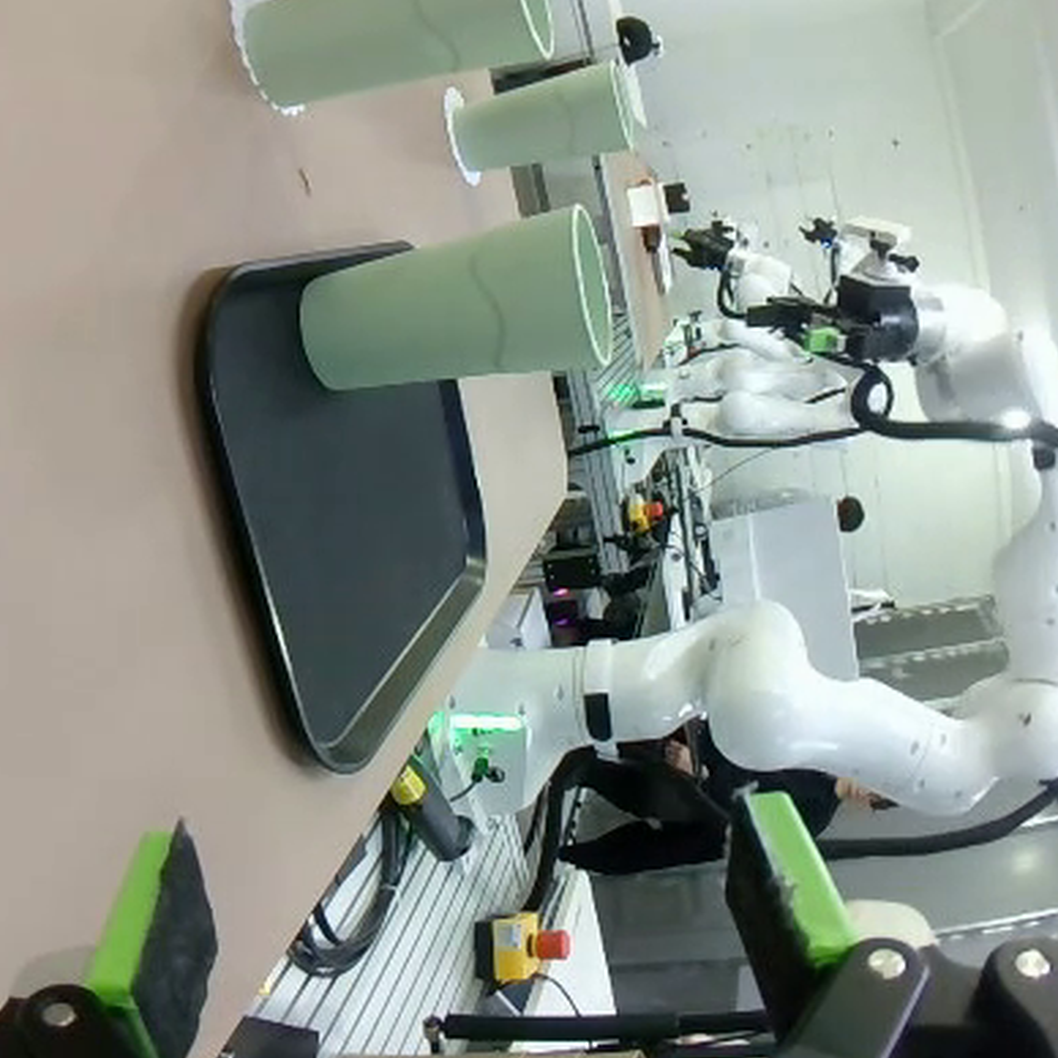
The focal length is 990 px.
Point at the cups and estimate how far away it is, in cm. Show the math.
Location: (456, 309)
Endpoints: (301, 333), (605, 286)
Size in the image = √((605 − 301)² + (333 − 286)²) = 308 px
True size ≈ 16.8 cm
Distance = focal length × true size / size in the image = 990 × 16.8 / 308 = 54.0 cm
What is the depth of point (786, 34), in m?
4.836
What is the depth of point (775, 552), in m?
2.636
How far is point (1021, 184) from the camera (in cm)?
399.1
